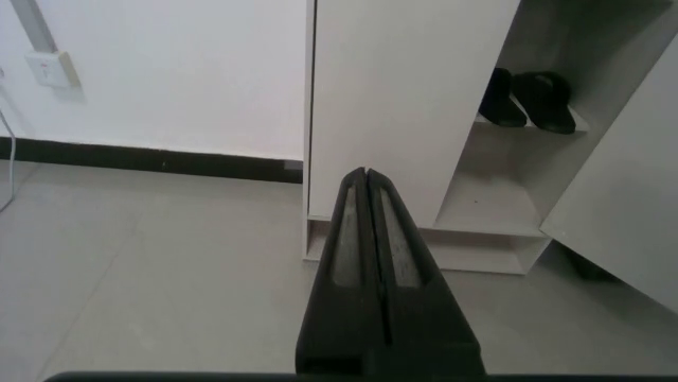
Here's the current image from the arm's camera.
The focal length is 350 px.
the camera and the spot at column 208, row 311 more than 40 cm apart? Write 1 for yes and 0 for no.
1
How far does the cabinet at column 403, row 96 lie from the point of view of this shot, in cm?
47.6 cm
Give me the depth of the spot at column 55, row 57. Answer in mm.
706 mm
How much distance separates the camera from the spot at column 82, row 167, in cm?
88.7 cm
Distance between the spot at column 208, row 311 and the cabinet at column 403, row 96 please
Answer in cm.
51.0 cm
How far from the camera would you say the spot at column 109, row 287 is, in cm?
66.6 cm
